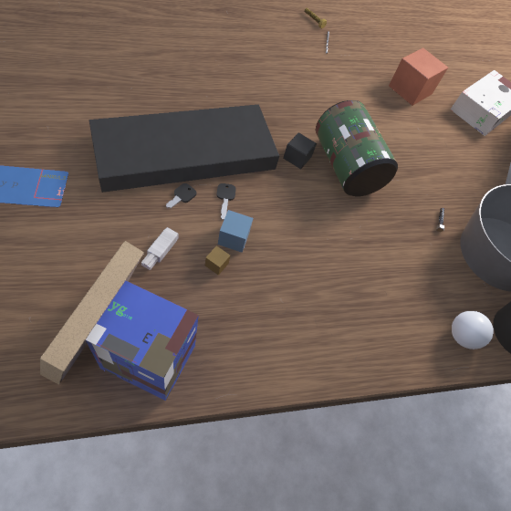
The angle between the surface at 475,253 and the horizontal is 79 deg.
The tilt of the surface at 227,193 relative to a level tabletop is 2 deg.
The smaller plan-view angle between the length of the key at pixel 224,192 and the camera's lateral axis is 86 deg.
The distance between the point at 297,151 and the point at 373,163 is 10.4 cm.
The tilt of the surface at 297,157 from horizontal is 89 deg.
